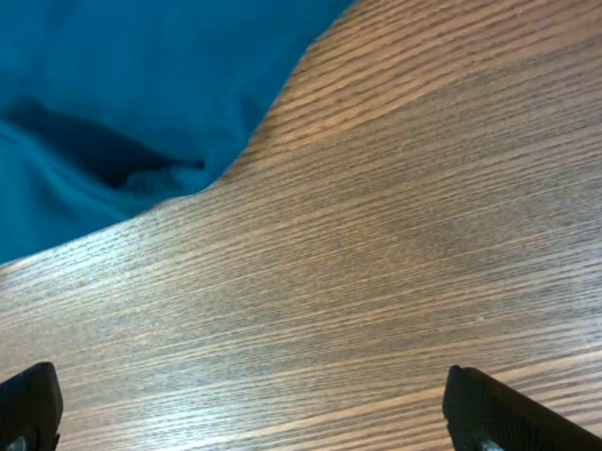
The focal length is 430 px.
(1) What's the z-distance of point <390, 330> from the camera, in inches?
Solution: 7.7 inches.
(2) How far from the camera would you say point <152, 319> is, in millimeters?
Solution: It's about 207 millimeters away.
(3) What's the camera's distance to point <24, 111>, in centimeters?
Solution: Looks like 19.2 centimeters.
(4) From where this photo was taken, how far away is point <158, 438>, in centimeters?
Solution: Estimated at 22.1 centimeters.
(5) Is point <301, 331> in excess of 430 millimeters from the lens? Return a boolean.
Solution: False
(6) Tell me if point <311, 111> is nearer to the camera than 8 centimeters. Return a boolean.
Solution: False
